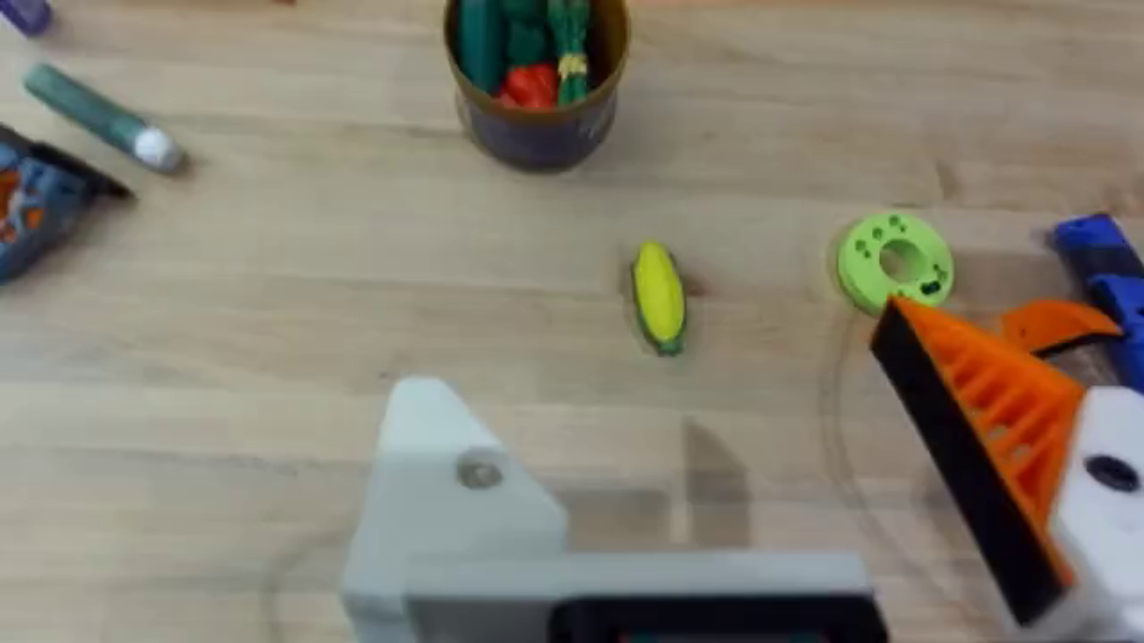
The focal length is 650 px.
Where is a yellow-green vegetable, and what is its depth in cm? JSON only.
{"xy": [660, 295], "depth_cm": 50.4}
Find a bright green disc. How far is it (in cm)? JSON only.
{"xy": [894, 261], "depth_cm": 57.7}
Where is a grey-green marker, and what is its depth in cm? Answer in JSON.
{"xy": [99, 115], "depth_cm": 54.2}
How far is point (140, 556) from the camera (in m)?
0.452
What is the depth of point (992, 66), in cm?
70.3
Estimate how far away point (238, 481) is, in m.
0.477
